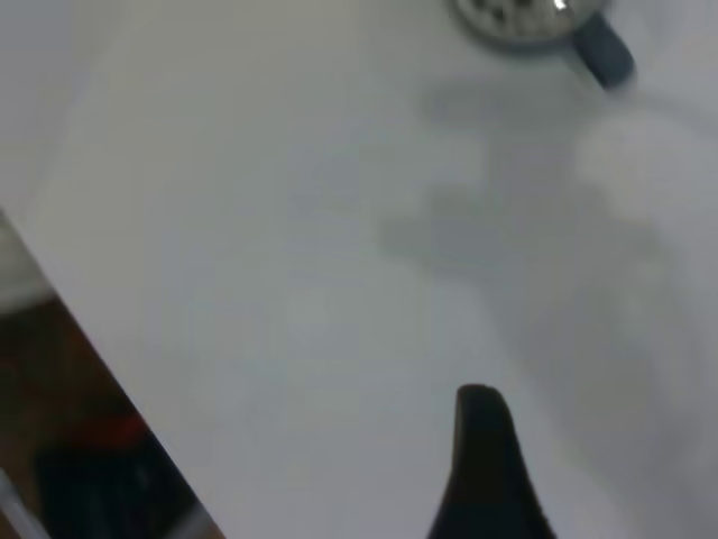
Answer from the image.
How far does the surface at x=384, y=340 lie from the point of view of this shot?
A. 1411 millimeters
B. 2495 millimeters
C. 797 millimeters
D. 451 millimeters
Answer: D. 451 millimeters
How far does the surface at x=397, y=78 lie from the point of view of this shot?
A. 716 millimeters
B. 1237 millimeters
C. 414 millimeters
Answer: C. 414 millimeters
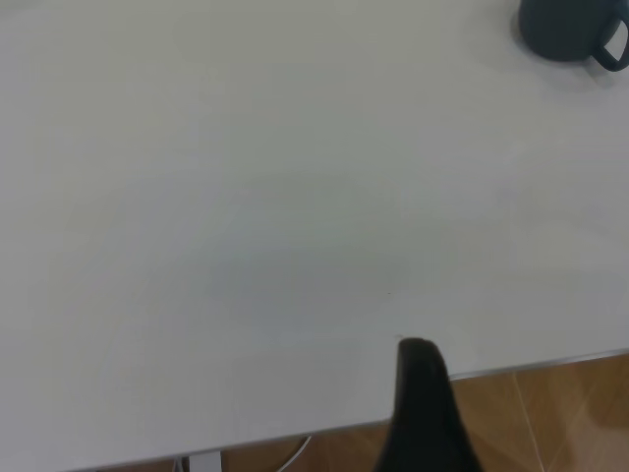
How far does the surface at x=200, y=166 lie from the point of view of this shot?
A. 1097 millimeters
B. 511 millimeters
Answer: B. 511 millimeters
How far does the surface at x=303, y=61 lie from the point of view of this shot?
A. 559 millimeters
B. 2576 millimeters
C. 1200 millimeters
Answer: A. 559 millimeters
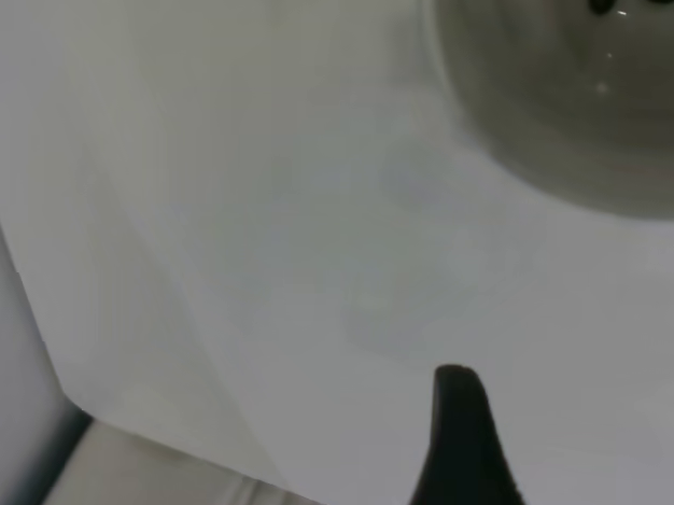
How far does the surface at x=338, y=330 lie from the point of view of this shot?
A. 476 millimeters
B. 795 millimeters
C. 285 millimeters
Answer: C. 285 millimeters
How far does the surface at x=663, y=197 lie from the point of view of this shot?
A. 106 millimeters
B. 58 millimeters
C. 194 millimeters
Answer: C. 194 millimeters
